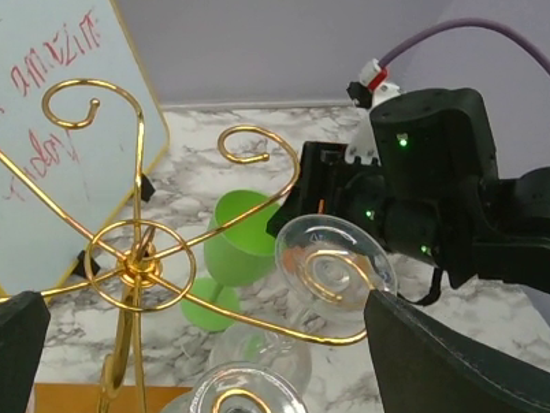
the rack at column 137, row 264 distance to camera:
26.6 cm
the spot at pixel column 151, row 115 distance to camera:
73.0 cm
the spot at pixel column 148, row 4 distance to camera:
71.4 cm
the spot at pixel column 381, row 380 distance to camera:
13.7 cm
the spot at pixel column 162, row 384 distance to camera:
56.1 cm
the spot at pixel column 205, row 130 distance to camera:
85.7 cm
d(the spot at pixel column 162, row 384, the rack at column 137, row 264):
34.2 cm
